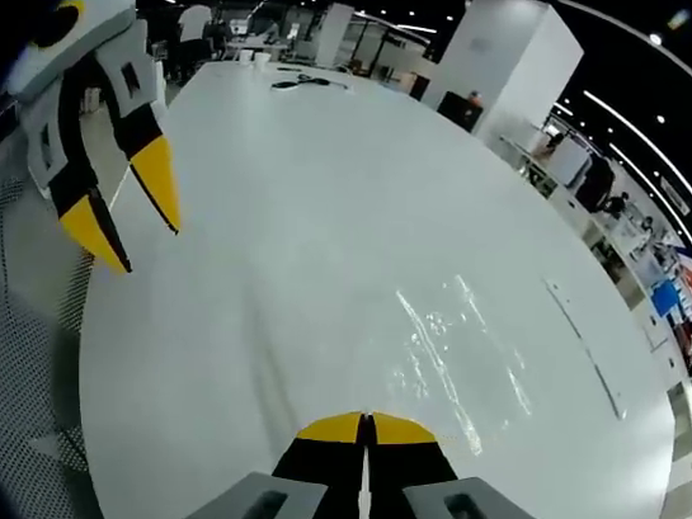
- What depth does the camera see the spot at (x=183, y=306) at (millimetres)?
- Roughly 166 millimetres
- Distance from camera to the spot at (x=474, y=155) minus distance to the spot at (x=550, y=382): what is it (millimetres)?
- Roughly 547 millimetres
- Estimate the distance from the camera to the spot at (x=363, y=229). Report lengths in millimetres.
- Roughly 286 millimetres
